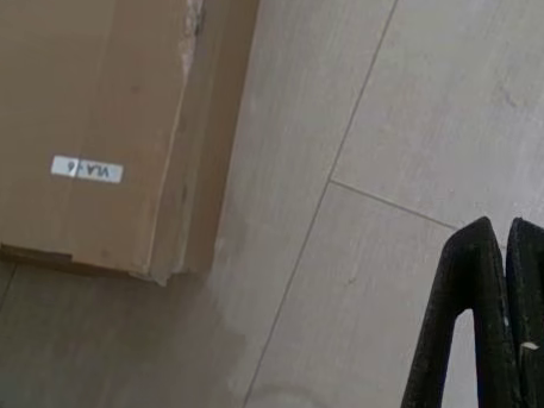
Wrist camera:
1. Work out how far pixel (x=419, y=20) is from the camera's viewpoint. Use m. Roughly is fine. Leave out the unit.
0.63
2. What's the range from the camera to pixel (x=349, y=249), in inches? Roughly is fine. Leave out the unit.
25
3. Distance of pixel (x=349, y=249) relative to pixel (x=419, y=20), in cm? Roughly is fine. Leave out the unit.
20
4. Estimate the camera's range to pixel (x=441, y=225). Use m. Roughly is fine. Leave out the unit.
0.62
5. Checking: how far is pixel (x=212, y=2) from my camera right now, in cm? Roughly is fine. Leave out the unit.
53
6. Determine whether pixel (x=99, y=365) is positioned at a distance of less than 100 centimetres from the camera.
yes
